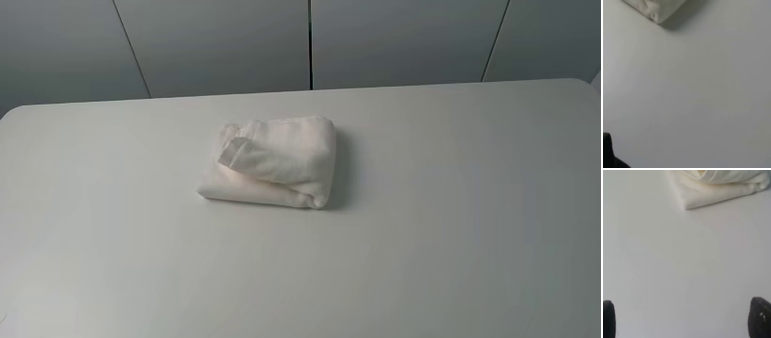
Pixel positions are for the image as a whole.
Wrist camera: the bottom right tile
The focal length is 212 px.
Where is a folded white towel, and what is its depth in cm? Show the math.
Pixel: (724, 187)
Edges: (674, 189), (763, 189)
Span in pixels = 763 - 674 = 89 px
Physical span ≈ 20.1 cm
Depth = focal length * physical span / span in pixels = 212 * 20.1 / 89 = 47.9 cm
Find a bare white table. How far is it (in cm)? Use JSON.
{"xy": [665, 261], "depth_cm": 43.1}
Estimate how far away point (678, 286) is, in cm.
40.6
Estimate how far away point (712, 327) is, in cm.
37.0
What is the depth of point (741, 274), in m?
0.41
